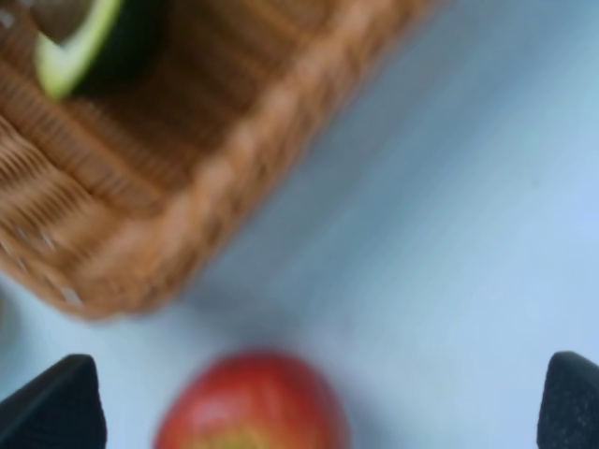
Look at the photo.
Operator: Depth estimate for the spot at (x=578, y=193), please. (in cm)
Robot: 27.0 centimetres
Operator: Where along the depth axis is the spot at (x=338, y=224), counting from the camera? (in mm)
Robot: 274 millimetres
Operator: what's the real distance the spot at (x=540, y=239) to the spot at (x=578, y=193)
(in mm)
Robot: 28 millimetres
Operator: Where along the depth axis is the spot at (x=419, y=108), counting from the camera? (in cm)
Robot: 26.9 centimetres
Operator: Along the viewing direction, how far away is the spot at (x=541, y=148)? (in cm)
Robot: 26.9 centimetres
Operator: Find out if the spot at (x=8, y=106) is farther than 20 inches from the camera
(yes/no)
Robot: no
